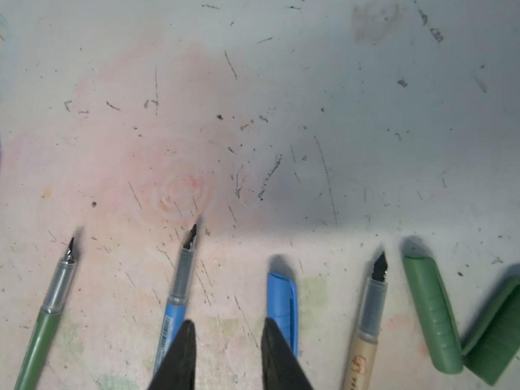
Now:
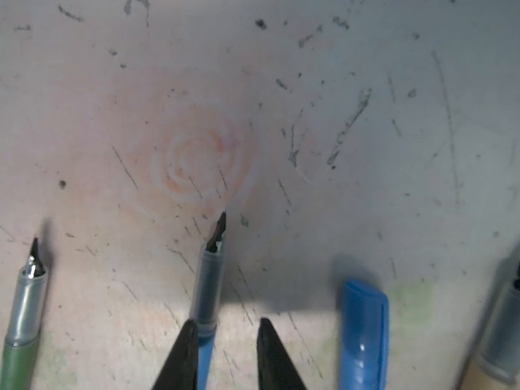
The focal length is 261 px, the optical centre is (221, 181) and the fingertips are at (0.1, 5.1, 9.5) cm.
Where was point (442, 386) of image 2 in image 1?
[339, 354]
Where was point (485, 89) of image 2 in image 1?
[345, 158]
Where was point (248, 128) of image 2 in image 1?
[211, 174]
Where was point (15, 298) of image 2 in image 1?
[53, 278]
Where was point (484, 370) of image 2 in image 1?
[360, 336]
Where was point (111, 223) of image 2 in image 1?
[122, 231]
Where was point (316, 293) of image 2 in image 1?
[252, 283]
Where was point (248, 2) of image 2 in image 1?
[213, 105]
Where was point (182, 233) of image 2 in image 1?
[167, 239]
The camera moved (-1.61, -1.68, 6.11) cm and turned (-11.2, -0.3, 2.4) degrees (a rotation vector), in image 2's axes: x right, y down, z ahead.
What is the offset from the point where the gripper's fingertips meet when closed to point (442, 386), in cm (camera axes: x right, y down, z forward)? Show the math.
In image 1: (339, 354)
Lens distortion: small
With the camera's turn undone = (339, 354) rotated by (11.2, 0.3, -2.4) degrees = (335, 284)
Disparity in x = 335 - 442 = -107 px
Pixels from centre = 335 - 221 = 114 px
Depth = (focal length * move right - pixels from centre * move ahead) / disparity = (261 * (-1.61) - 114 * 6.11) / (-107) = (-420.21 - 696.54) / (-107) = -1116.75 / (-107) = 10.4 cm
Right of the camera ≈ 8.8 cm
Down from the camera ≈ 7.6 cm
From the fingertips = (right, down, depth) - fingertips = (8.8, 7.6, 10.4) - (0.1, 5.1, 9.5) = (8.7, 2.5, 0.9) cm
Would the fingertips close on that exact spot? no
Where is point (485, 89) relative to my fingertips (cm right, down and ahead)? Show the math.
In image 1: (345, 158)
Lens distortion: small
With the camera's turn undone = (345, 158) rotated by (11.2, 0.3, -2.4) degrees = (349, 99)
Disparity in x = 349 - 485 = -136 px
Pixels from centre = 349 - 221 = 128 px
Depth = (focal length * move right - pixels from centre * move ahead) / disparity = (261 * (-1.61) - 128 * 6.11) / (-136) = (-420.21 - 782.08) / (-136) = -1202.29 / (-136) = 8.8 cm
Right of the camera ≈ 8.9 cm
Down from the camera ≈ -2.9 cm
From the fingertips = (right, down, depth) - fingertips = (8.9, -2.9, 8.8) - (0.1, 5.1, 9.5) = (8.8, -8.0, -0.7) cm
Would the fingertips close on that exact spot? no
